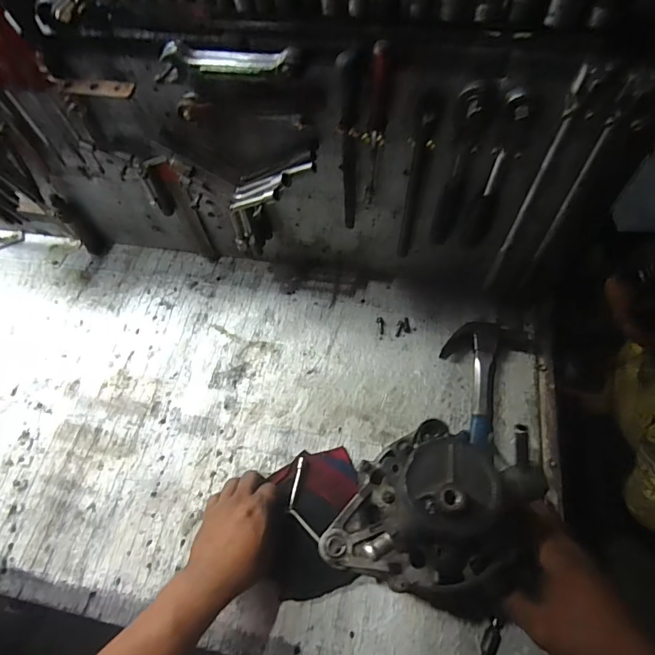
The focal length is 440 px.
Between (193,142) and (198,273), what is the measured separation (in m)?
0.277

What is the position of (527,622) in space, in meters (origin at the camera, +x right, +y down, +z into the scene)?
(0.177, 0.262, 0.388)

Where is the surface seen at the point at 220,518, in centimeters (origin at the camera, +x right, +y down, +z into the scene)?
(-12.5, 22.4, 51.1)

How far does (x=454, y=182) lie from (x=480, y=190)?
35 millimetres

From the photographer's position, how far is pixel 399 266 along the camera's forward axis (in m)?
0.773

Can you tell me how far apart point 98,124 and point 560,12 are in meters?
0.575

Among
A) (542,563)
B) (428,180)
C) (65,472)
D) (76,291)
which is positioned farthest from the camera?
(76,291)

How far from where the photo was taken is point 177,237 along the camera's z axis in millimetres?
823

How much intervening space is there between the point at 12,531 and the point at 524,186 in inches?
32.53

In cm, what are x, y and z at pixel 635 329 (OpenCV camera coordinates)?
(58.9, 0.4, 83.6)

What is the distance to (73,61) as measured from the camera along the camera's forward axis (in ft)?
1.753

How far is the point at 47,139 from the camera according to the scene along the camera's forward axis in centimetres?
64.4

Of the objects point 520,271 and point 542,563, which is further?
point 520,271

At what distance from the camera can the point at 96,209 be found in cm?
80.0

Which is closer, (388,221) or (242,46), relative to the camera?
(242,46)

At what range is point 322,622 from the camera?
0.530m

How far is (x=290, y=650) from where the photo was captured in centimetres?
51.8

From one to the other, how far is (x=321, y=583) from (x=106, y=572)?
0.927 ft

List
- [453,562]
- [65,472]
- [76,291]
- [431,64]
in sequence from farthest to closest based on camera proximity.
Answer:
[76,291]
[65,472]
[431,64]
[453,562]

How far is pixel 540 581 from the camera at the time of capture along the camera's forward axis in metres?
0.403

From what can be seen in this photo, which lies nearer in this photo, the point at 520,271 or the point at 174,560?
the point at 174,560

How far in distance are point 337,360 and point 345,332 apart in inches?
2.08

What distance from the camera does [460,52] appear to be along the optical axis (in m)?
0.440
